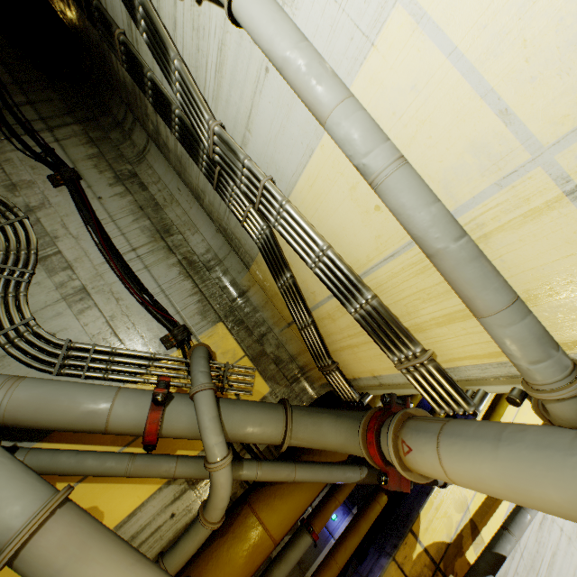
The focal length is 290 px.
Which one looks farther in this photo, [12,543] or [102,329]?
[102,329]

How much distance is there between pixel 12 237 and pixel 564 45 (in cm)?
554

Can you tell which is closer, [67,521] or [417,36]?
[417,36]

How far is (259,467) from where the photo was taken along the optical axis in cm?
367

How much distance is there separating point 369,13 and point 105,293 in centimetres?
426

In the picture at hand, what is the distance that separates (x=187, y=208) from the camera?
15.8ft

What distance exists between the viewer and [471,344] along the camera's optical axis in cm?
216

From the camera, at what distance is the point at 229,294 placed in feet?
15.4

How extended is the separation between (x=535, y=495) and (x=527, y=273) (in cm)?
129

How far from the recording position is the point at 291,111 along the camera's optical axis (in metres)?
2.29

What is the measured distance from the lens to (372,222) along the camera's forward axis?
7.41 feet

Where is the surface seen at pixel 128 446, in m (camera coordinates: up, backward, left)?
(-1.98, -3.62, 2.01)

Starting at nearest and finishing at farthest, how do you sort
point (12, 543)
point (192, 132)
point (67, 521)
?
point (12, 543)
point (67, 521)
point (192, 132)

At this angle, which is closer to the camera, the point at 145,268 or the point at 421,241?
the point at 421,241

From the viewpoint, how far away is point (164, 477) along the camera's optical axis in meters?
3.36

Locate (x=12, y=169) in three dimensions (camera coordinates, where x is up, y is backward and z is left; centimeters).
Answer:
(174, -424, 406)

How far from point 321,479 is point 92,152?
610cm

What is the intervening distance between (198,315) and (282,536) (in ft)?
10.4

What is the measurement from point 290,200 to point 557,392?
7.92ft

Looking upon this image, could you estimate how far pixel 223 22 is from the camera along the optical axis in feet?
7.72

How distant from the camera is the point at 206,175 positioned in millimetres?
3691

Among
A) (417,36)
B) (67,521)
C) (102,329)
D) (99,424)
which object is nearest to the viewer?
(417,36)

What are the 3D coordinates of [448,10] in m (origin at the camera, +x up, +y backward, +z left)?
(1.28, -1.33, -0.74)
